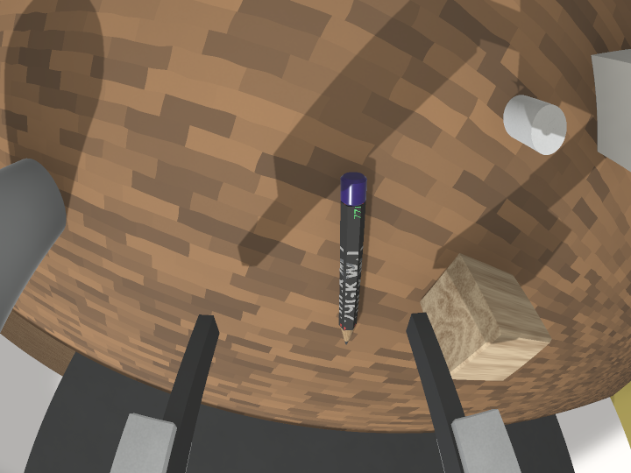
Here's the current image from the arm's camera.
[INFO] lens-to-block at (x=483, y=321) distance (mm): 92
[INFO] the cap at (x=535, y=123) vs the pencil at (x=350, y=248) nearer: cap
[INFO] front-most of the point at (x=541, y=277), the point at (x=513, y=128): point at (x=513, y=128)
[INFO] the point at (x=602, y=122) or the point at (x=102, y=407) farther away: point at (x=102, y=407)
